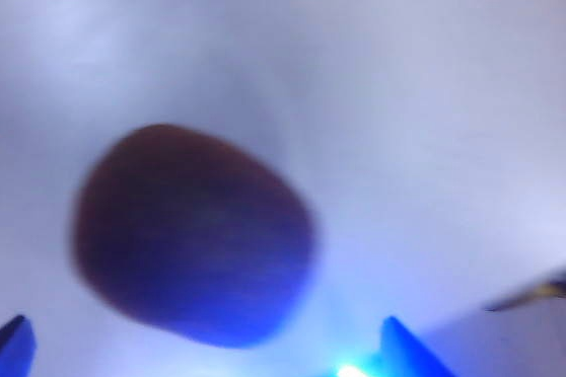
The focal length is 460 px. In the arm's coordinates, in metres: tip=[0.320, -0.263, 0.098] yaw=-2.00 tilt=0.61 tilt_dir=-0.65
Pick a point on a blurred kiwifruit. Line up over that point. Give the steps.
Blurred kiwifruit: pixel (193, 234)
Where the gripper would land: (192, 261)
Error right in the picture ≈ 0.000 m
Error up in the picture ≈ 0.010 m
Picture right, in the arm's axes = (cos(yaw), sin(yaw)) = (cos(-2.00), sin(-2.00)) = (-0.416, -0.909)
Picture up, in the arm's axes = (-sin(yaw), cos(yaw)) = (0.909, -0.416)
Move = error right · picture right + error up · picture up = 0.000 · (-0.416, -0.909) + 0.010 · (0.909, -0.416) = (0.009, -0.004) m
Goal = tip + move = (0.320, -0.263) + (0.009, -0.004) = (0.329, -0.267) m
Length of the move = √(0.009² + (-0.004)²) = 0.010 m
Lined up already (within 0.02 m)? 0.010 < 0.02, so yes
